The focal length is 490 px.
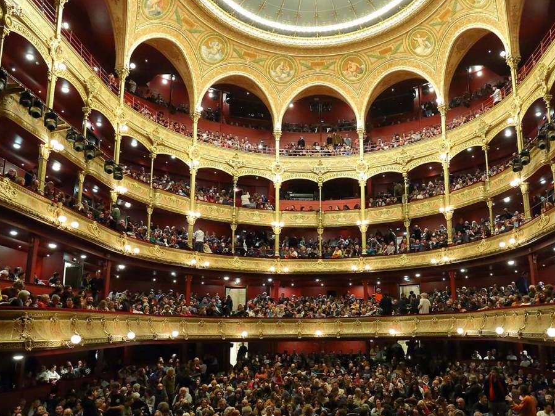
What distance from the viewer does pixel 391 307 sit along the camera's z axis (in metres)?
23.3

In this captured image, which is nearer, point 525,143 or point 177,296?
point 525,143

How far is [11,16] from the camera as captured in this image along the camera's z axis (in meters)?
14.9

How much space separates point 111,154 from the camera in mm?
24302

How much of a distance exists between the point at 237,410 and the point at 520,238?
13499 millimetres

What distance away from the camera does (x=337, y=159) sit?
1128 inches

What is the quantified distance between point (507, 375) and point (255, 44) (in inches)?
807

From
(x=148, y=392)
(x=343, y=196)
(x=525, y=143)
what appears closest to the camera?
(x=148, y=392)

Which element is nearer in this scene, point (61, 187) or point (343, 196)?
point (61, 187)

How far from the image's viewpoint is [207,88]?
27401mm

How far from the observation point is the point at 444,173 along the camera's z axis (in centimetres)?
2536

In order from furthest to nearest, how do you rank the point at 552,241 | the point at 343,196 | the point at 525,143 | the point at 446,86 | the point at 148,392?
the point at 343,196 > the point at 446,86 > the point at 525,143 > the point at 552,241 > the point at 148,392

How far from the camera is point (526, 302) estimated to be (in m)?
15.0

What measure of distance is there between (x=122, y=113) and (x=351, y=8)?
12618mm

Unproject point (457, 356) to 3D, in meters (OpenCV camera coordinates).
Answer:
(7.94, 6.53, 21.60)

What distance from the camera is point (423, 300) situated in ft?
70.6

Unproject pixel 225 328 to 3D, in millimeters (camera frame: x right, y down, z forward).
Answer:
(-2336, 5460, 22753)

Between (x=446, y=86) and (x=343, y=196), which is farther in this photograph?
(x=343, y=196)

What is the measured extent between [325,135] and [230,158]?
24.2 feet

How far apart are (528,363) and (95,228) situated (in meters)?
16.0

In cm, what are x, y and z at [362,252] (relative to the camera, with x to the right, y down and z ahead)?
(459, 241, 2649)

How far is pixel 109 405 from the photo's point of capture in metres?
12.4

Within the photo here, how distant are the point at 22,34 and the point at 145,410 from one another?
11.8 metres
